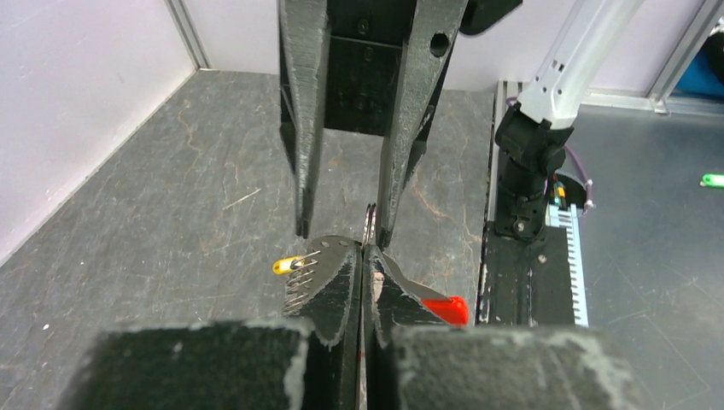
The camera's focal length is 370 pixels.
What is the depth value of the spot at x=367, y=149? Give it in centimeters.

67.4 cm.

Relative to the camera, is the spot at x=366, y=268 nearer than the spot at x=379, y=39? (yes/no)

Yes.

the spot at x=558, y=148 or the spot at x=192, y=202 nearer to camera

The spot at x=558, y=148.

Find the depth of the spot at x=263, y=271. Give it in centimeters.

52.2 cm.

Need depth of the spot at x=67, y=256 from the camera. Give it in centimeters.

56.1 cm.

